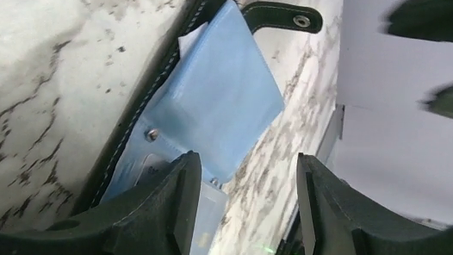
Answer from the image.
[request] Distance of the black card holder @ (x=261, y=15) from the gripper fingertips?
[reply] ~9.6 cm
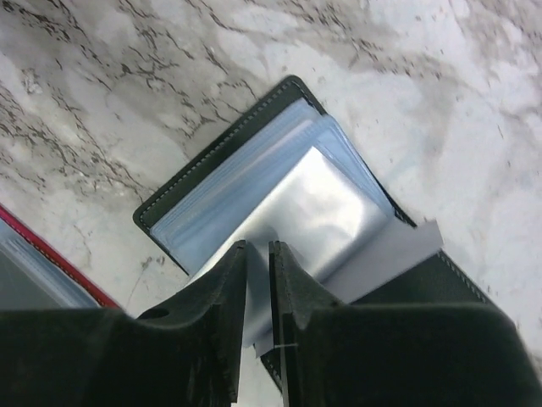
[request] Distance of the black card holder @ (x=435, y=280) from the gripper fingertips?
[reply] ~9.7 cm
